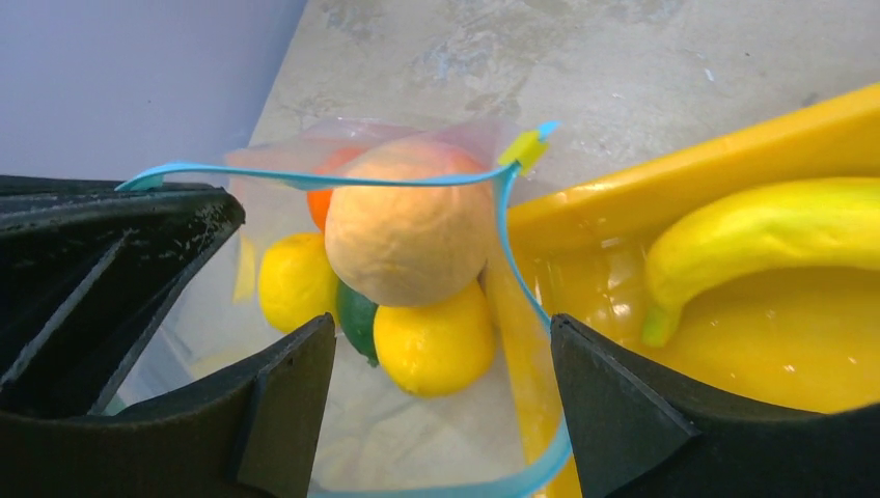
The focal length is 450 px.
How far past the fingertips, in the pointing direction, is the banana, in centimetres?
4.3 cm
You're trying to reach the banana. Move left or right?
Right
